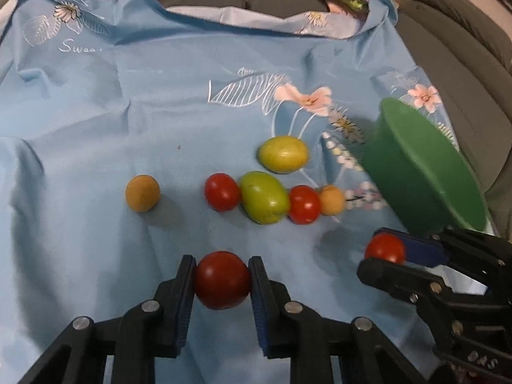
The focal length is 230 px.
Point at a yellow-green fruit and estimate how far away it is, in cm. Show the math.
Location: (282, 154)
Endpoints: (283, 135), (283, 173)
Size in the image = 173 - 135 = 38 px
Physical size ~ 3.3 cm
Distance = focal length * physical size / size in the image = 230 * 3.3 / 38 = 20.0 cm
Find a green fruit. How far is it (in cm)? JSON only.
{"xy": [264, 202], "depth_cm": 16.1}
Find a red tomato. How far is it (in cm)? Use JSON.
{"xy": [222, 279], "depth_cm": 10.1}
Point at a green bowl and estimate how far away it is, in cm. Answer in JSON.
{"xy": [414, 168], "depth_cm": 14.6}
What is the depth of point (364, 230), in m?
0.174
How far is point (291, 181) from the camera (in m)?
0.209
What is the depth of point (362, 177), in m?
0.183
